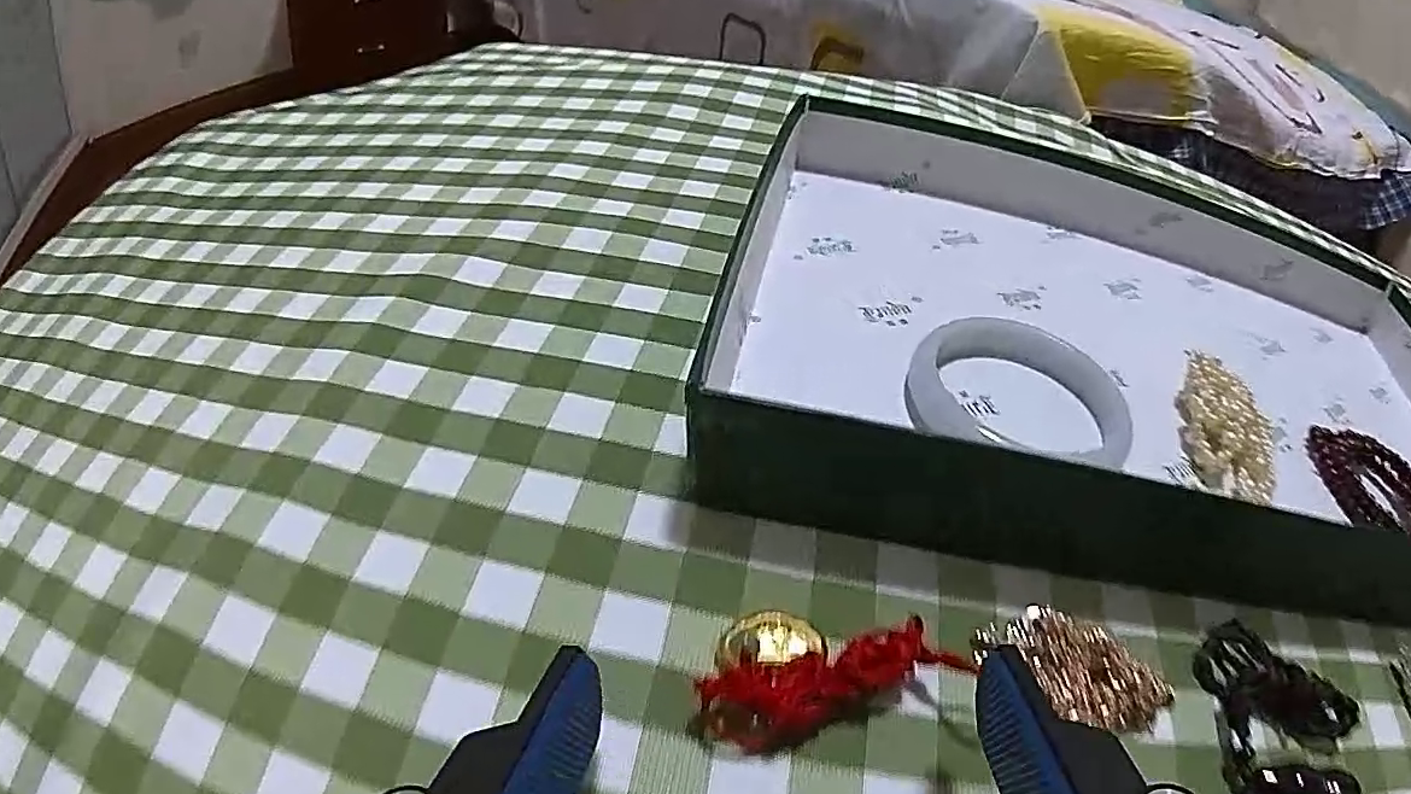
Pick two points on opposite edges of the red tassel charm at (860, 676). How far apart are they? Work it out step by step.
Physical size ≈ 5.2 cm
Edge pixels: (699, 717), (956, 653)
Size in pixels = √((956 - 699)² + (717 - 653)²) = 265 px
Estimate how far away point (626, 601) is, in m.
0.152
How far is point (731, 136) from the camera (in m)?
0.334
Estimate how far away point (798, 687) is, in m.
0.133
